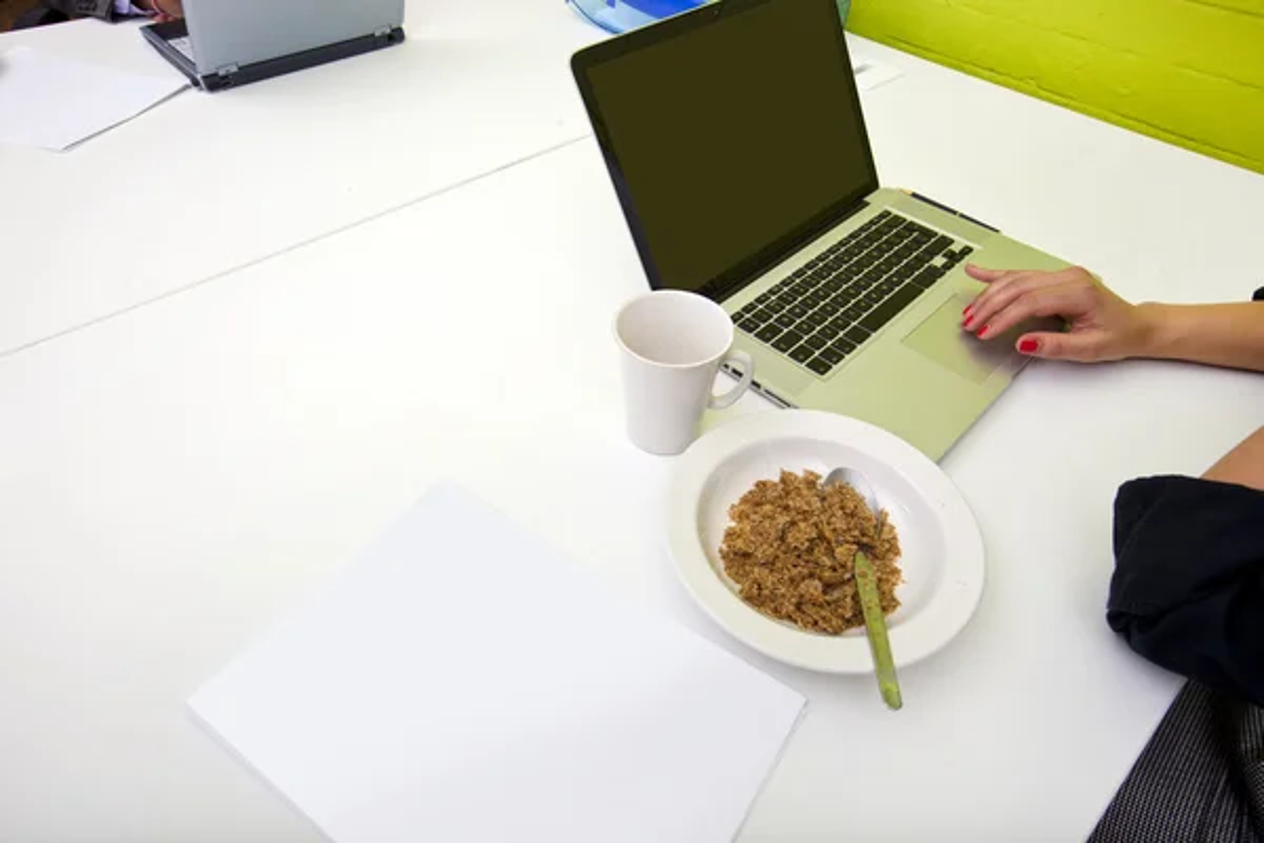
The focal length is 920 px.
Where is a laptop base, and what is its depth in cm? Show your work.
Position in the image: (260, 68)
Edge pixels: (165, 57), (403, 38)
Size in pixels = sqrt((403 - 165)^2 + (57 - 38)^2) = 239 px
Physical size: about 28.7 cm
Distance = focal length * physical size / size in pixels = 920 * 28.7 / 239 = 110.5 cm
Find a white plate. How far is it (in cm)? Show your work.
Position in the image: (900, 496)
Edge pixels: (673, 479), (980, 589)
Size in pixels = sqrt((980 - 673)^2 + (589 - 479)^2) = 326 px
Physical size: about 21.6 cm
Distance = focal length * physical size / size in pixels = 920 * 21.6 / 326 = 61.0 cm
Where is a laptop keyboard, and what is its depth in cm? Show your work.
Position in the image: (850, 291)
Edge pixels: (763, 342), (949, 237)
Size in pixels = sqrt((949 - 763)^2 + (342 - 237)^2) = 214 px
Physical size: about 18.2 cm
Distance = focal length * physical size / size in pixels = 920 * 18.2 / 214 = 78.2 cm
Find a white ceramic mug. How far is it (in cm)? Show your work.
Position in the image: (675, 365)
Edge pixels: (664, 454), (681, 291)
Size in pixels = sqrt((681 - 664)^2 + (454 - 291)^2) = 164 px
Physical size: about 11.5 cm
Distance = focal length * physical size / size in pixels = 920 * 11.5 / 164 = 64.5 cm
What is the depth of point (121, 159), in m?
0.93
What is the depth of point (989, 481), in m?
0.68
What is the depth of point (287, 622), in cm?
54.9
